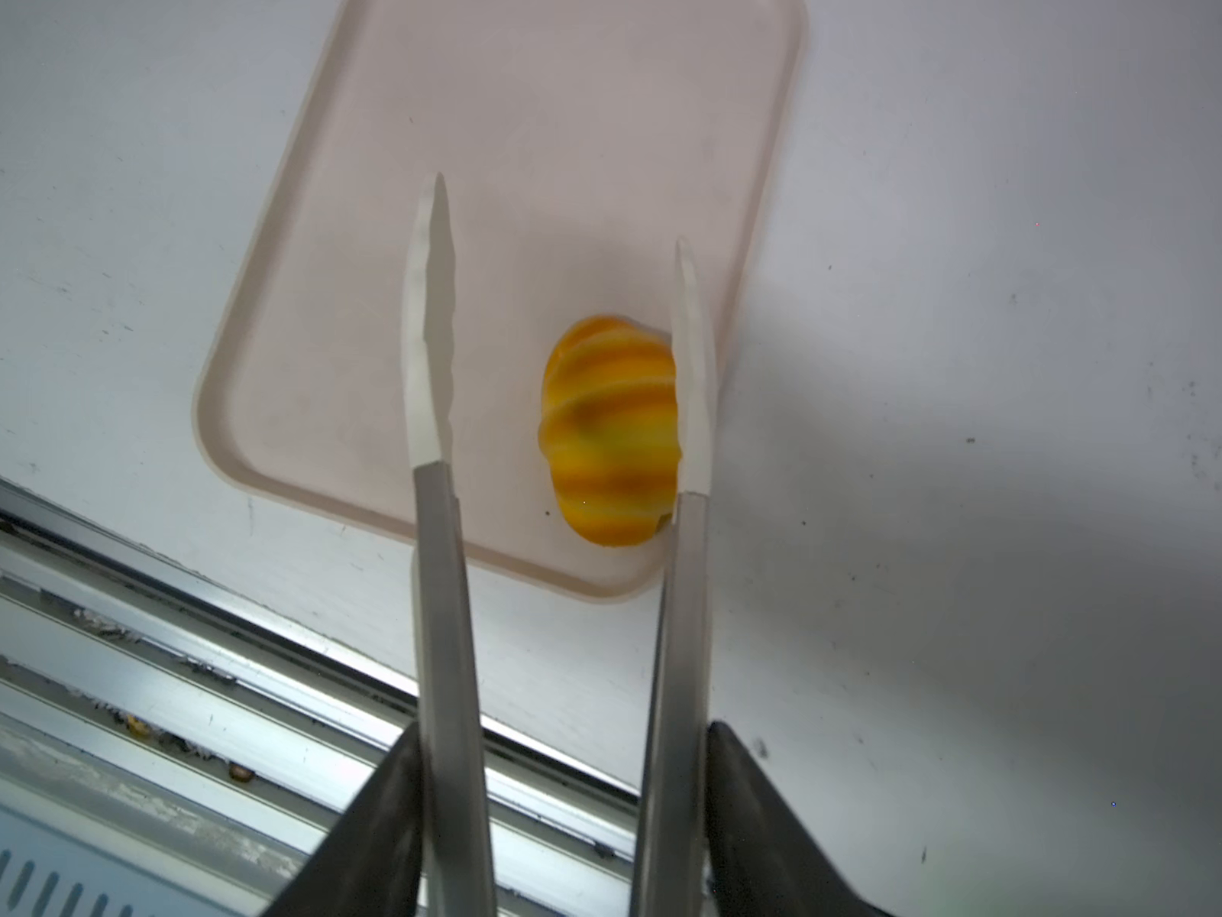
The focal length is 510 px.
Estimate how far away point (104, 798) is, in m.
0.217
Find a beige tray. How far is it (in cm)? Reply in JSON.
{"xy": [592, 116], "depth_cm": 25.9}
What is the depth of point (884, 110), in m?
0.268
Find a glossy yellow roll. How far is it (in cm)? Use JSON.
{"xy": [608, 428], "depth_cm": 19.6}
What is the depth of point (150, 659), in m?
0.229
